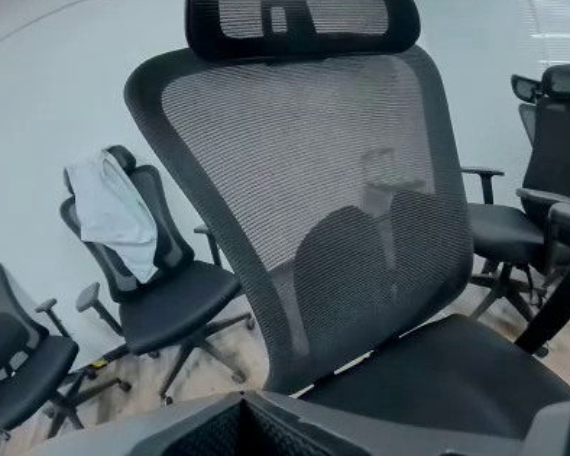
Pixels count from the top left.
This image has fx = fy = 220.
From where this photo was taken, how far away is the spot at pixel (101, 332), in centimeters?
The camera is 93cm from the spot at pixel (101, 332).
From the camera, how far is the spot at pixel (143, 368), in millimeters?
Approximately 898mm.
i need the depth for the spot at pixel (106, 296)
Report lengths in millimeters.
The spot at pixel (106, 296) sits about 925mm away.
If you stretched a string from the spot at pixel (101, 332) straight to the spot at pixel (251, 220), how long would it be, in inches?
It's about 55in.
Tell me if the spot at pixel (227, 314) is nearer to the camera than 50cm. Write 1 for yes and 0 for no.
0
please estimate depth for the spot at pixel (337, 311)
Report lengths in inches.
Depth: 11in.
